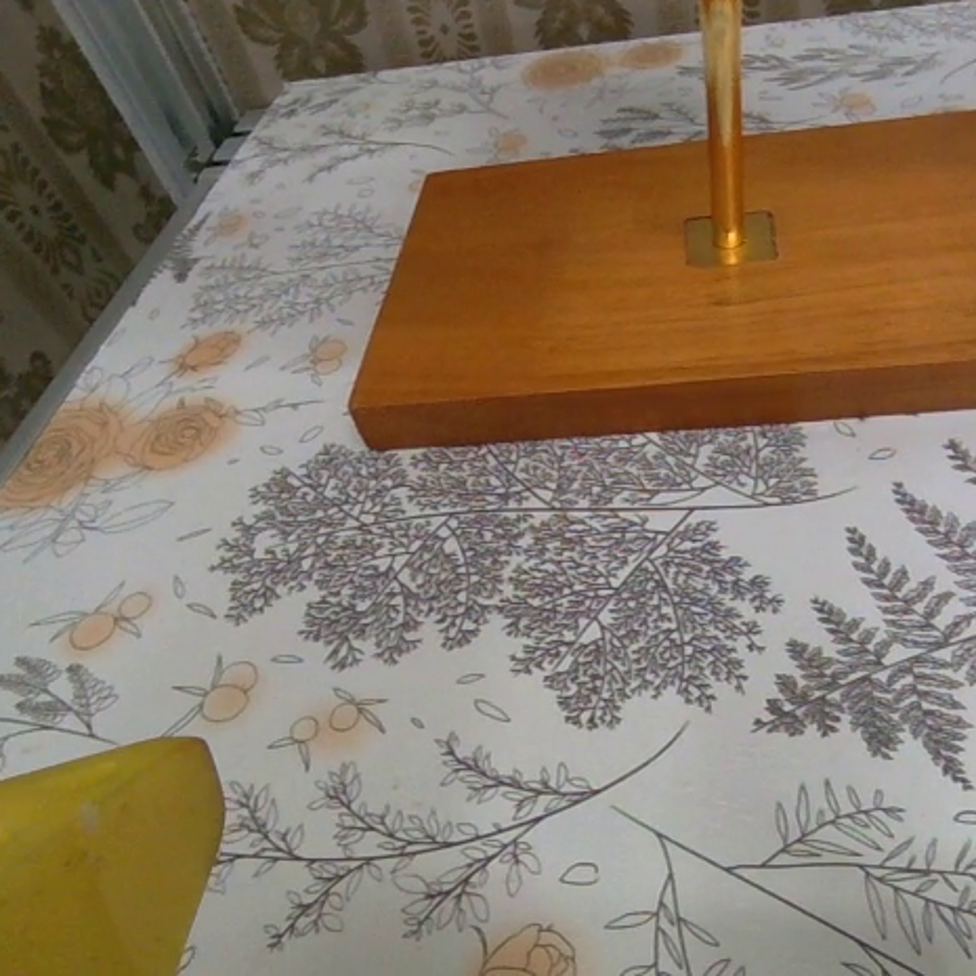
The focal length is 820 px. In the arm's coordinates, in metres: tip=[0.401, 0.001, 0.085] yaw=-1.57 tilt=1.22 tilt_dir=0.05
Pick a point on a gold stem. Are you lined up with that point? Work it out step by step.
Gold stem: at (720, 95)
Where the gripper would land if it went straight down: (674, 934)
Gap right in the image ≈ 0.028 m
Gap up in the image ≈ 0.171 m
Image right, in the arm's axes = (cos(yaw), sin(yaw)) = (cos(-1.57), sin(-1.57)) = (0.001, -1.000)
Image up, in the arm's axes = (-sin(yaw), cos(yaw)) = (1.000, 0.001)
Move = gap right × image right + gap up × image up = 0.028 × (0.001, -1.000) + 0.171 × (1.000, 0.001) = (0.171, -0.028) m
Target = tip + move = (0.401, 0.001) + (0.171, -0.028) = (0.572, -0.027) m
Distance to move = √(0.171² + (-0.028)²) = 0.173 m
Lined up (within 0.02 m)? 0.173 ≥ 0.02, so no
